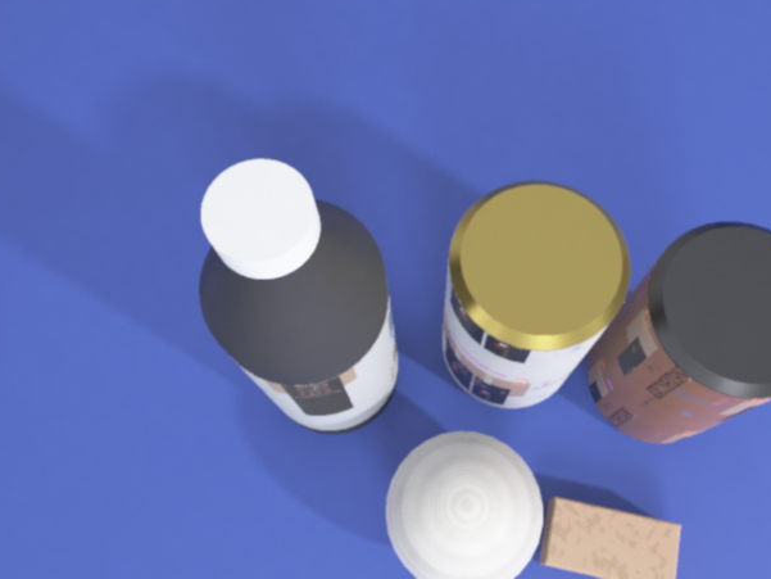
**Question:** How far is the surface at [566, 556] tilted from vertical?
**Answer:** Approximately 90°.

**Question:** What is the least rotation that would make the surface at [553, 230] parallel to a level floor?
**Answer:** Approximately 0°.

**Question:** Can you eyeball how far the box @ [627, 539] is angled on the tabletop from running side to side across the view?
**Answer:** Approximately 13°.

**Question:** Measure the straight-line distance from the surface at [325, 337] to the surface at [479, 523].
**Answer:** Approximately 10.9 cm.

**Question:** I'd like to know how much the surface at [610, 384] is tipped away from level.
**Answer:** Approximately 90°.

